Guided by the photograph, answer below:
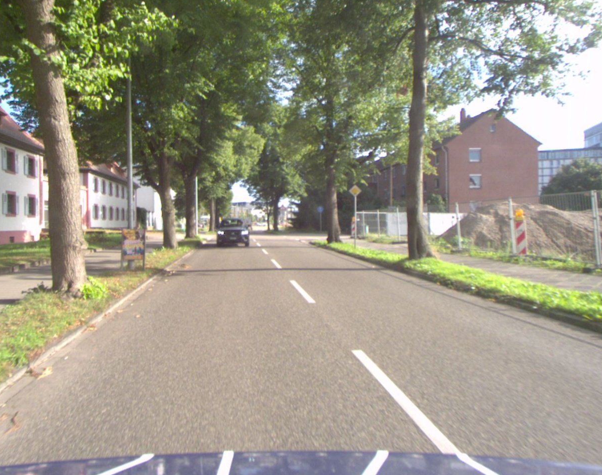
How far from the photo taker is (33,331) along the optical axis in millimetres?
5850

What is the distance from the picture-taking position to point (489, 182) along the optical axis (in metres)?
50.6

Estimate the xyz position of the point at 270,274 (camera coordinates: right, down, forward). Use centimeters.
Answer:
(-99, 105, 1319)

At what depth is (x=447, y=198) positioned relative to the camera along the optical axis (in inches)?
1986

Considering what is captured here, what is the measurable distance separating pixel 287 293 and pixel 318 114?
20340 millimetres

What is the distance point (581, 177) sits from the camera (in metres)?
70.4

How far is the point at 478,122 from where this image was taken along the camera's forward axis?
5016 centimetres

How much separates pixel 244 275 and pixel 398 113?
16164 mm

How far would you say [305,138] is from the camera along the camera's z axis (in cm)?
2760

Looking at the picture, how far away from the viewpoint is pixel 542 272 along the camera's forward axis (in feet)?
42.9

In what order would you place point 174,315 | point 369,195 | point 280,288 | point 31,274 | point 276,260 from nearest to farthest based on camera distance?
point 174,315 → point 280,288 → point 31,274 → point 276,260 → point 369,195

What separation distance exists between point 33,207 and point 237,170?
94.8 feet

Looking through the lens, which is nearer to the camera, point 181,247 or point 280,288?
point 280,288

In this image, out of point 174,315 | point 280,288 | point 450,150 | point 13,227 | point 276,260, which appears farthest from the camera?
point 450,150

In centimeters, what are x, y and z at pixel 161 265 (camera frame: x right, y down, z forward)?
(-475, 92, 1470)

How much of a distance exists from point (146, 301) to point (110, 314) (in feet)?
5.06

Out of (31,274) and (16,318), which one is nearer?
(16,318)

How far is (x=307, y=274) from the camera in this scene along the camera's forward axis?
13371 mm

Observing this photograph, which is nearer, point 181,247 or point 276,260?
point 276,260

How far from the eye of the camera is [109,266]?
1457 cm

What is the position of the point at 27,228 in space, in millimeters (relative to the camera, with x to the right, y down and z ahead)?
(-19958, -609, 30349)

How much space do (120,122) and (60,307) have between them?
11412 millimetres

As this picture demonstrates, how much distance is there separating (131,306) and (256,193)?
68.7 m
